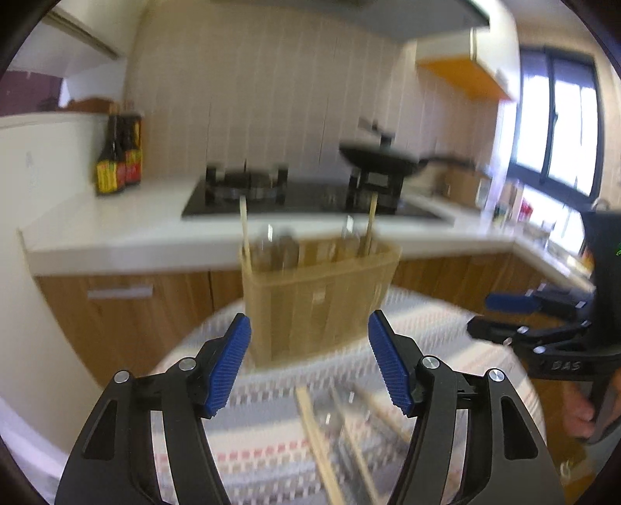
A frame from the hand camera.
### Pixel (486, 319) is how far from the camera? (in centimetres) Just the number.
14.0

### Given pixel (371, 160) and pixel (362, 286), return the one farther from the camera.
pixel (371, 160)

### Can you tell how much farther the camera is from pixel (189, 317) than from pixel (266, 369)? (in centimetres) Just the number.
11.3

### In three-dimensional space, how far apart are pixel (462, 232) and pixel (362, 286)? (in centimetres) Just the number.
49.0

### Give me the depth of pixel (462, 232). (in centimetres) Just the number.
57.4

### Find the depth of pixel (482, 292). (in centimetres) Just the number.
81.3

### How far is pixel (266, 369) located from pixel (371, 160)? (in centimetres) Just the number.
60.1

